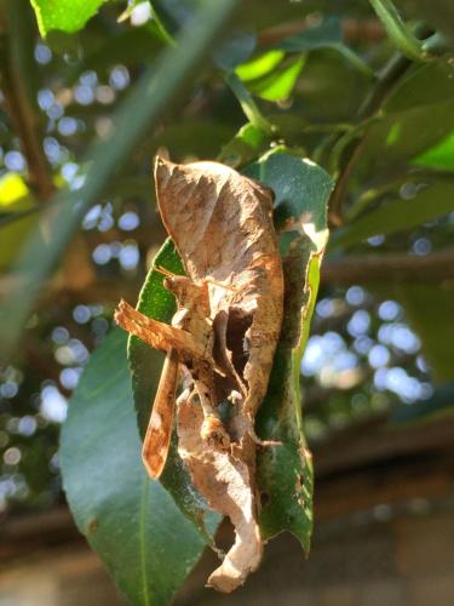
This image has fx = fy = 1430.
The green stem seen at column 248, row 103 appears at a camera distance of twenty-nine centimetres.
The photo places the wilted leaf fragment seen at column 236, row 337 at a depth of twenty-four centimetres.
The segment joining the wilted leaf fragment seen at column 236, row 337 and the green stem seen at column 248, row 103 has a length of seven centimetres.
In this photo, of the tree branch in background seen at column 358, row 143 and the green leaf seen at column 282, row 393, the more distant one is the tree branch in background.
